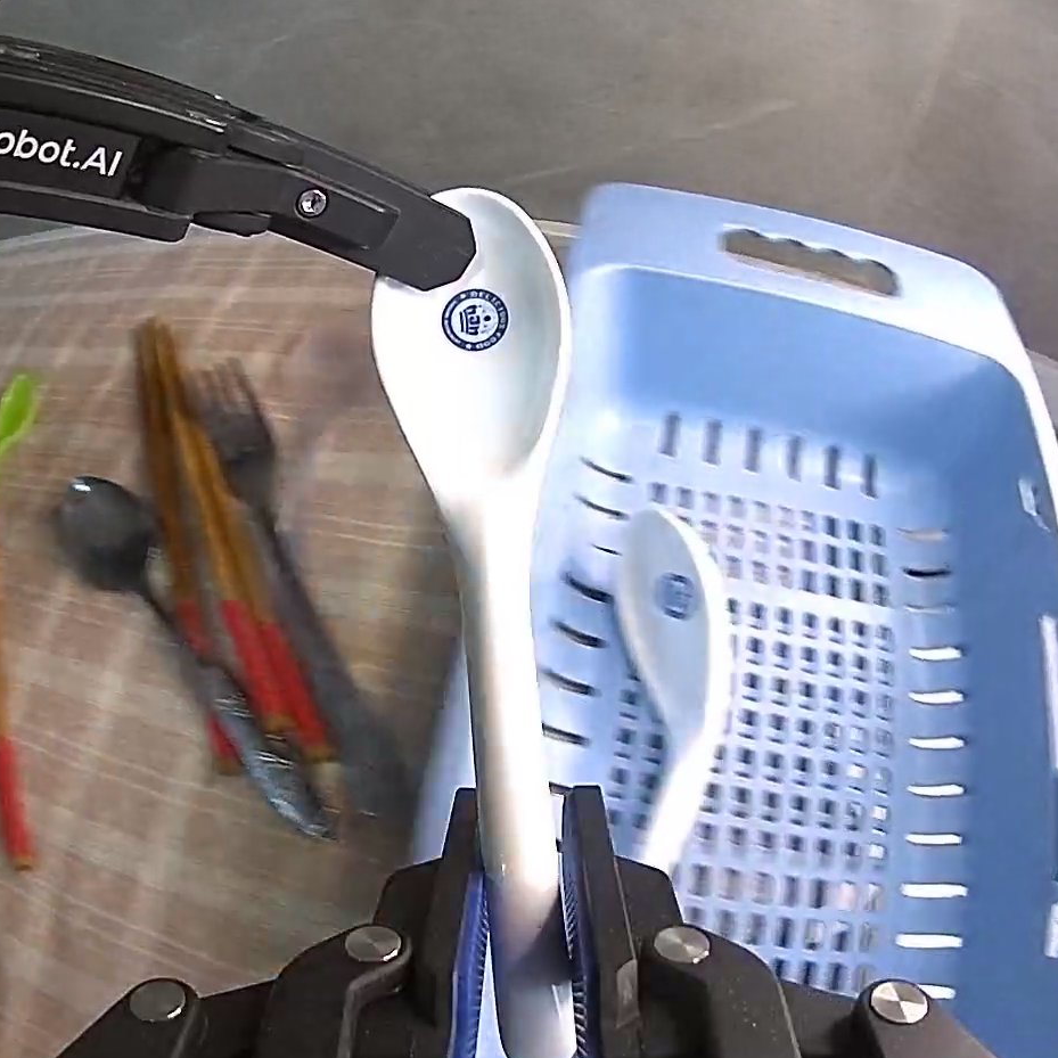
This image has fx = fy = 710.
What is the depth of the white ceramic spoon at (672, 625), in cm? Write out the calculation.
Real size ~ 10.1 cm
Edge pixels: (662, 509), (690, 830)
Apparent size = sqrt((690 - 662)**2 + (830 - 509)**2) = 322 px
Depth = focal length * real size / apparent size = 710 * 10.1 / 322 = 22.3 cm
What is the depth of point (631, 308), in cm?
23.2
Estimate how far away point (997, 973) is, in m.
0.155
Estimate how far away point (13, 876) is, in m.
0.172
